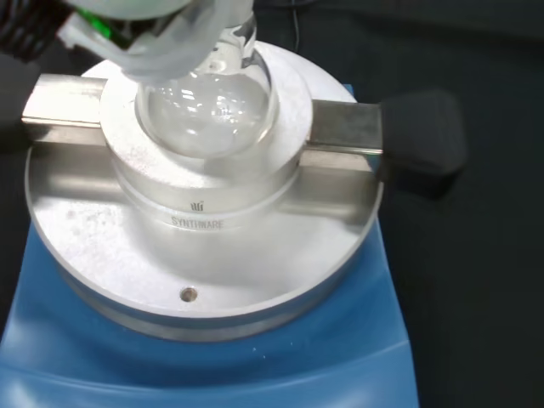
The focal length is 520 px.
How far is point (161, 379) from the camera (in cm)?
20.0
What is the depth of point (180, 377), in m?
0.201
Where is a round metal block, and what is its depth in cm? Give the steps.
Pixel: (171, 282)
Edges: (40, 234), (347, 261)
Size in pixels = sqrt((347 - 40)**2 + (261 - 234)**2) = 308 px
Physical size ~ 11.4 cm
Depth = focal length * physical size / size in pixels = 520 * 11.4 / 308 = 19.2 cm
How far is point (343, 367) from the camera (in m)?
0.205
